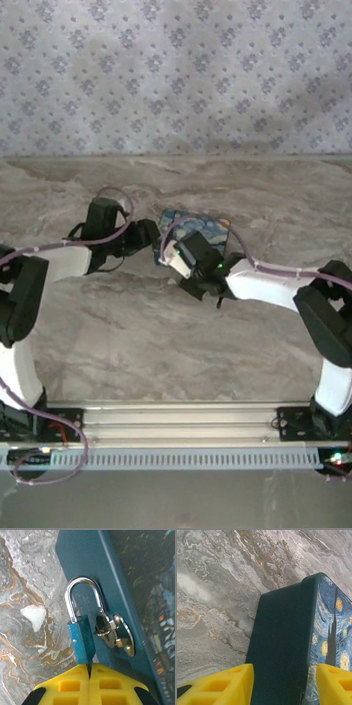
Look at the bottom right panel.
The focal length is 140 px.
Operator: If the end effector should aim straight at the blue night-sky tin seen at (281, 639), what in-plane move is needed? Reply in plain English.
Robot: 0.2 cm to the left and 0.6 cm up in the gripper frame.
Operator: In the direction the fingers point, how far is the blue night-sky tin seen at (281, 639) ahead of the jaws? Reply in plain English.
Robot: The blue night-sky tin seen at (281, 639) is 2.6 cm ahead.
